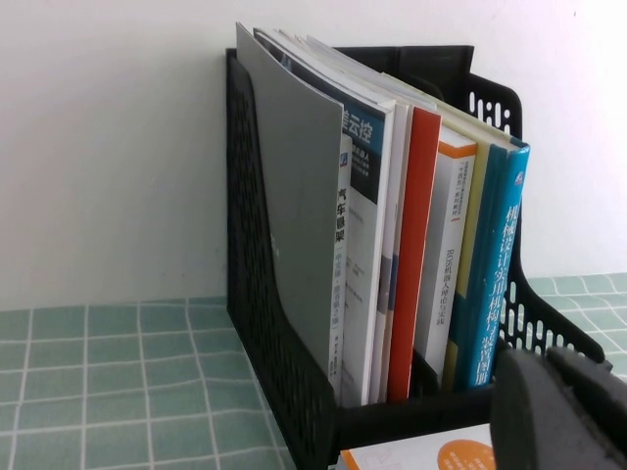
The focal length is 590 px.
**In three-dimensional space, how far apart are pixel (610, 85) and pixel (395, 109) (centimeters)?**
49.2 cm

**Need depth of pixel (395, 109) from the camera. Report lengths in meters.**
0.322 m

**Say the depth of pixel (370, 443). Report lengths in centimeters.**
41.4 cm

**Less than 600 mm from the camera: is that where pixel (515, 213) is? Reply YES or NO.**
YES

